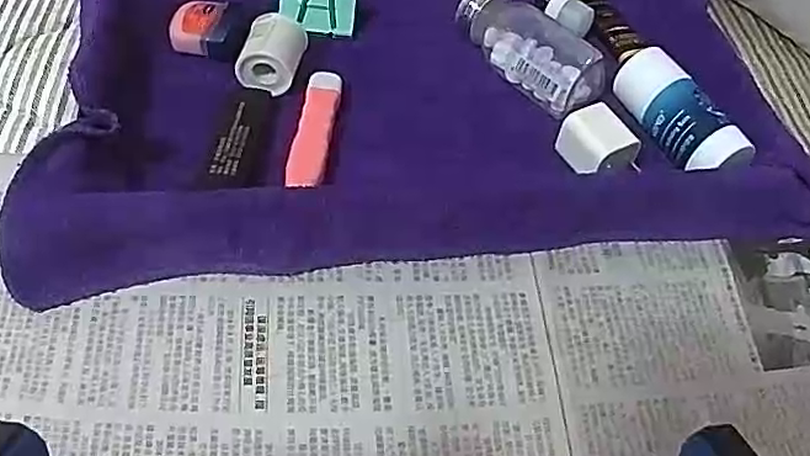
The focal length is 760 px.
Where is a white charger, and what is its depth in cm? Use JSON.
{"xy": [591, 138], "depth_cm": 33.4}
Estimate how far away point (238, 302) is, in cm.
30.4
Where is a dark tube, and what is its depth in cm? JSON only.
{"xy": [614, 25], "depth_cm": 41.4}
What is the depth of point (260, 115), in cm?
34.9
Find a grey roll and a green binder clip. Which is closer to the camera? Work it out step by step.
Grey roll: pixel (268, 54), depth: about 35.2 cm
Green binder clip: pixel (321, 8), depth: about 39.7 cm
Compare the depths: 35.2 < 39.7
Answer: grey roll
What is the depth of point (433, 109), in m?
0.37
